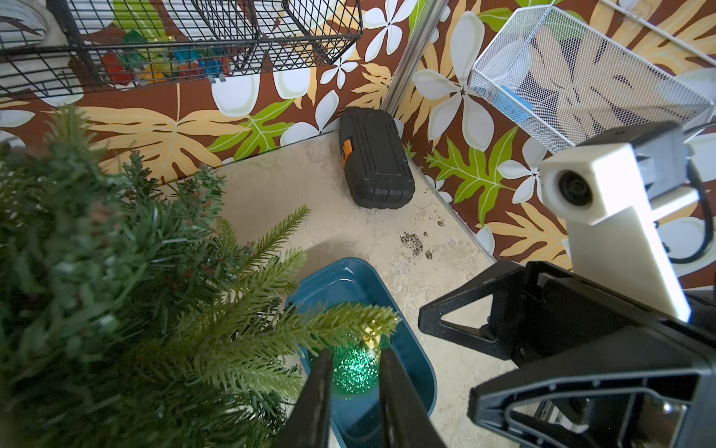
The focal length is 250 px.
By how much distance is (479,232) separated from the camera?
2.257ft

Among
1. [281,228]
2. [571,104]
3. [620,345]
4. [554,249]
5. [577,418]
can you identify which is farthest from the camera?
[554,249]

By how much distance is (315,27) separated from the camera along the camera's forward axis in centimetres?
42.3

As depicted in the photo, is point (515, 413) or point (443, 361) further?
point (443, 361)

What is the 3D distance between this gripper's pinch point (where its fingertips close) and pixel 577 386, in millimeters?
91

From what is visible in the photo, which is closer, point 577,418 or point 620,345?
point 620,345

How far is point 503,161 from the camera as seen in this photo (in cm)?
56.8

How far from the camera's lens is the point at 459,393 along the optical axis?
44.4 centimetres

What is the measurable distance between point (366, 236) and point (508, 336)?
37.2 centimetres

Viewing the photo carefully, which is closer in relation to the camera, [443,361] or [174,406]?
[174,406]

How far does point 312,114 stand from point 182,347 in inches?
21.13

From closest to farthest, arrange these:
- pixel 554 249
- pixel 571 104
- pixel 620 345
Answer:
pixel 620 345 → pixel 571 104 → pixel 554 249

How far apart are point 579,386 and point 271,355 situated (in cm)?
14.3

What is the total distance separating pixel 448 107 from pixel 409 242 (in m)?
0.333

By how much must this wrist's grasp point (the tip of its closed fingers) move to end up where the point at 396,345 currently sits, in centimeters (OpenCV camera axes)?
(7.0, 15.1, 34.1)

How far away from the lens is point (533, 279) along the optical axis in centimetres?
17.1

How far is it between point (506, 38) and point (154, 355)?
1.823ft

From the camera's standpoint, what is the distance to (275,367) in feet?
0.489

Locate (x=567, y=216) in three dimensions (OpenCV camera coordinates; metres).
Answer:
(0.114, -0.003, 0.136)

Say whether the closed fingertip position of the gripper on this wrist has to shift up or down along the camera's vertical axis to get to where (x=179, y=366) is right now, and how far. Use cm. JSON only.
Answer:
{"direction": "down", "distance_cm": 1.9}

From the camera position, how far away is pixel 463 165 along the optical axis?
0.648 m

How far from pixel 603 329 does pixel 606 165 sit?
7.8 cm

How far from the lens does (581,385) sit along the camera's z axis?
0.333 feet

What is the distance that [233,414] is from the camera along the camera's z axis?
0.132 meters

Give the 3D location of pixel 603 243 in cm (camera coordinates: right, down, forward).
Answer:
(13.5, 1.1, 13.6)

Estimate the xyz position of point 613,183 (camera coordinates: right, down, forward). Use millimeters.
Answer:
(116, -16, 113)

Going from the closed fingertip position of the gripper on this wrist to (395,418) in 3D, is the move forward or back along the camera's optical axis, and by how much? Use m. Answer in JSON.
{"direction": "back", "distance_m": 0.029}
